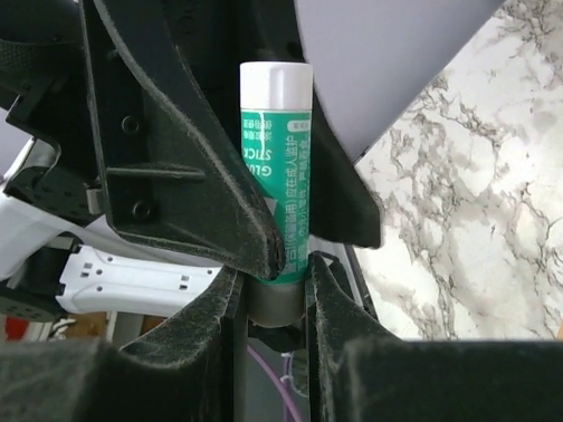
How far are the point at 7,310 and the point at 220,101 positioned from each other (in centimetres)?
41.6

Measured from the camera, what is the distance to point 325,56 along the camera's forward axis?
62.2 centimetres

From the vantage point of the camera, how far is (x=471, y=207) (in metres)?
0.462

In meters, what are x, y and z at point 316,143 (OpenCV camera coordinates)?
(0.011, -0.021, 0.135)

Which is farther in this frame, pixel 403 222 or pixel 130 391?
pixel 403 222

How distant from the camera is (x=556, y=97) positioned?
1.398ft

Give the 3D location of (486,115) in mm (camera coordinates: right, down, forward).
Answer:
(238, -111, 495)

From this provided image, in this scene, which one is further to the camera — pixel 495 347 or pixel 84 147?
pixel 84 147

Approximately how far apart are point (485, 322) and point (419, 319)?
7.8cm

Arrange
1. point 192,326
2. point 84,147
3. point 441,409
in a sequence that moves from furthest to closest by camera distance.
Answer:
point 84,147 > point 192,326 > point 441,409

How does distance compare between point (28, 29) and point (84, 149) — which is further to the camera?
point (84, 149)

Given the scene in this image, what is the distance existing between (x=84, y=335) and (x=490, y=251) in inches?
85.77

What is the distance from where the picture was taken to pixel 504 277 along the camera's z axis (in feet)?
1.307

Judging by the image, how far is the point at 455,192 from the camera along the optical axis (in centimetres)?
49.0

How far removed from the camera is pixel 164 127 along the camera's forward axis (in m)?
0.144

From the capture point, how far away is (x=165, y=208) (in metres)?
0.152

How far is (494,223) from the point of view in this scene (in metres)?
0.431

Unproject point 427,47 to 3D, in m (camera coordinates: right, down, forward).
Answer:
(0.213, -0.239, 0.626)

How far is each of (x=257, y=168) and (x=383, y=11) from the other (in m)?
0.561

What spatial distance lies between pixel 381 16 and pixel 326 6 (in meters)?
0.079

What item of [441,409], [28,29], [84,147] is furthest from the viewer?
[84,147]

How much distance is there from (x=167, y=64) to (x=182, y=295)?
1.174 feet

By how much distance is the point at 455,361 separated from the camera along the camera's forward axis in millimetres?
32
